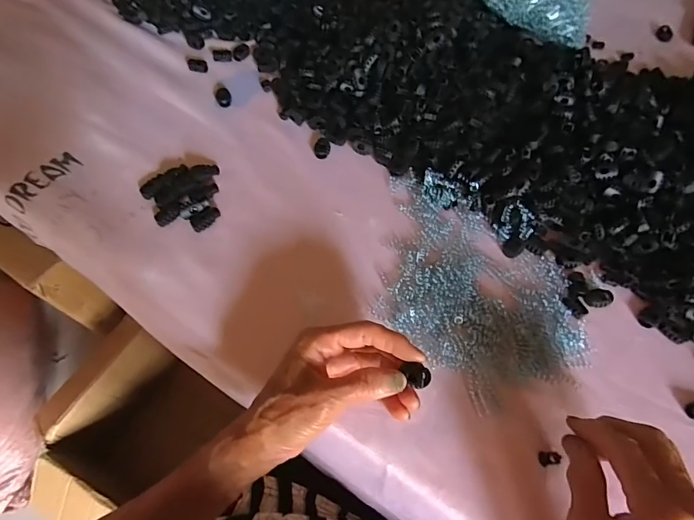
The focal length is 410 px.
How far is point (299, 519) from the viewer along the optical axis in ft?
1.25

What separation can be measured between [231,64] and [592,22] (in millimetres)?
486

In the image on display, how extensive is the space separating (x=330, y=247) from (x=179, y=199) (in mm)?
156

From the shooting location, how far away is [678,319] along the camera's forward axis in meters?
0.36

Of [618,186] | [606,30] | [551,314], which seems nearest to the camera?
[551,314]

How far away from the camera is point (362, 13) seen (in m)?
0.47

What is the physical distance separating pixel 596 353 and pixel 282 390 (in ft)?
0.87

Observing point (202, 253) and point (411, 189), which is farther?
point (411, 189)

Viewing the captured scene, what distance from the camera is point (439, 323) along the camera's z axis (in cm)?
35.1

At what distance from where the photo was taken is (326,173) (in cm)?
43.1

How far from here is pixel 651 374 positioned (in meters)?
0.35

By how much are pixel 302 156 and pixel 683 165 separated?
14.82 inches

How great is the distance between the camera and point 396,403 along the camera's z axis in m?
0.28

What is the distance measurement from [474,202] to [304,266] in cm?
17.7

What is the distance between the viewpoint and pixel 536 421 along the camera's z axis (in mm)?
324

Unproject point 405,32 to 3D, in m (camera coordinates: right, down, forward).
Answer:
(0.065, -0.252, 0.456)

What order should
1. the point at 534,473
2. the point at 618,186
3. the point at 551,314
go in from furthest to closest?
the point at 618,186, the point at 551,314, the point at 534,473

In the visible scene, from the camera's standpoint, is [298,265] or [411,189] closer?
[298,265]

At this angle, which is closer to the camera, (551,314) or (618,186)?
(551,314)

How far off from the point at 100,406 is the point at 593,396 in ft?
2.30

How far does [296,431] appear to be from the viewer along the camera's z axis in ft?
0.87

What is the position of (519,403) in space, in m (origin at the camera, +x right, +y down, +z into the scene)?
(0.137, 0.114, 0.329)

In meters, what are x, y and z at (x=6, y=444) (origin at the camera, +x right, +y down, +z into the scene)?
(-0.563, 0.306, 0.684)
